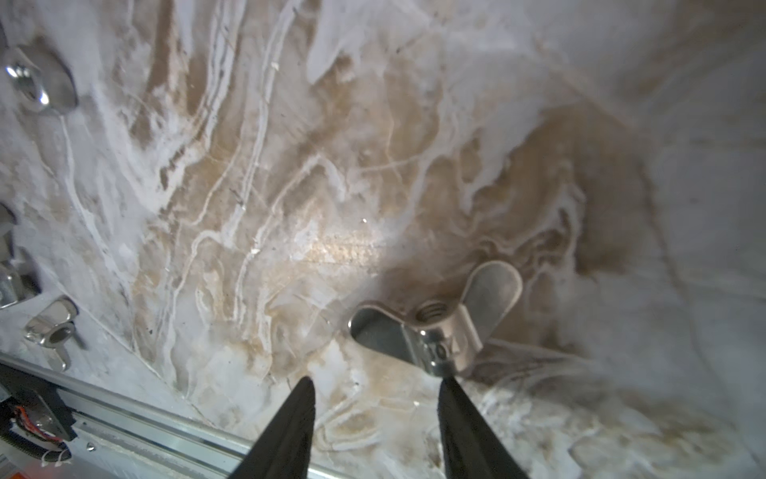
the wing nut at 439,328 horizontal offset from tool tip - 0.7 in to the right
